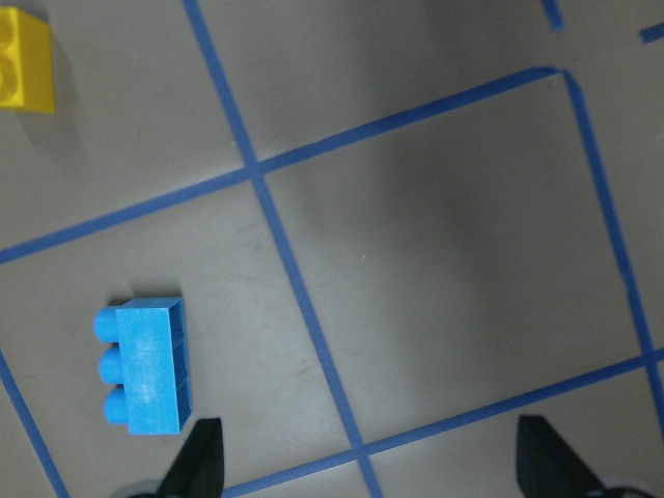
[request] Determine the left-right offset of the blue block from the fingertips. Roughly is fine. Answer in a sentence.
[reply] The lateral shift required before the jaws line up with the blue block is 151 mm to the left.
[request] Moving forward 100 mm along where it's aimed, does the hand stay short of the blue block?
[reply] yep
